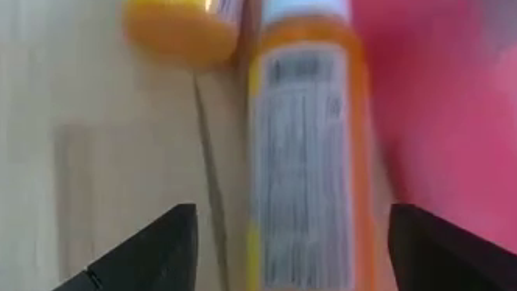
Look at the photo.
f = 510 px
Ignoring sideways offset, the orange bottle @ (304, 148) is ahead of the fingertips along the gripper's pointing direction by 2.3 cm.
